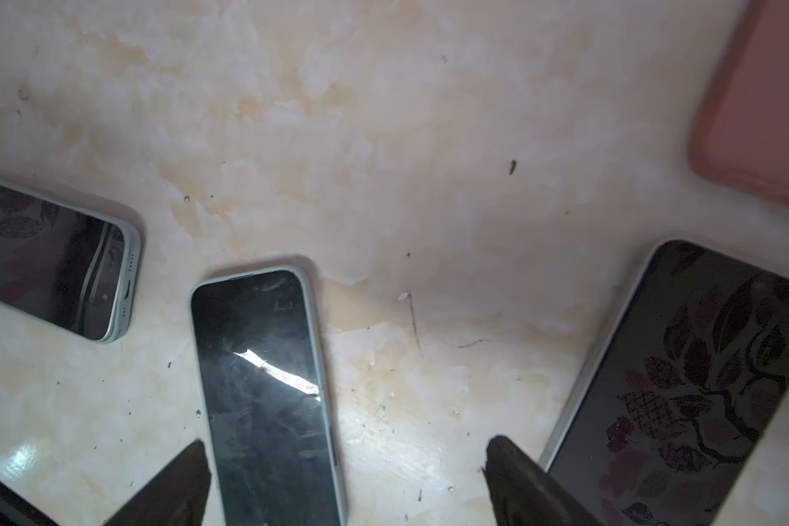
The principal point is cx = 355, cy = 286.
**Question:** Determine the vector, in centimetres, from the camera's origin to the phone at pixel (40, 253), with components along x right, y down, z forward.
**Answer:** (-19.8, -1.3, 20.5)

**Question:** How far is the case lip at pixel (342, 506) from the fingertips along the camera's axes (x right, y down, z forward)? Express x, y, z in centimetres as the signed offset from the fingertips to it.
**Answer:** (-0.4, 7.0, 8.5)

